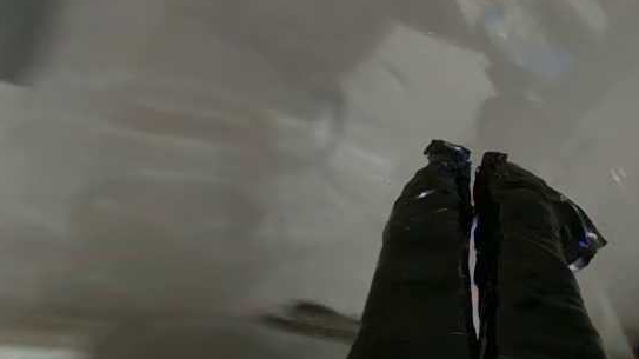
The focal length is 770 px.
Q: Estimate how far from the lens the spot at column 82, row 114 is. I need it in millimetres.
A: 414 mm
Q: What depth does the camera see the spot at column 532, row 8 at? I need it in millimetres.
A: 419 mm
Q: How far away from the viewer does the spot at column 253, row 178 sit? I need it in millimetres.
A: 475 mm
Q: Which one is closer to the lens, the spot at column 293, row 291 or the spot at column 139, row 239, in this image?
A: the spot at column 139, row 239
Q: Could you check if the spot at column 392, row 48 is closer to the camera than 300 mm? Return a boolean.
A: false
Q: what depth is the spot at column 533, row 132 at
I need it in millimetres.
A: 494 mm
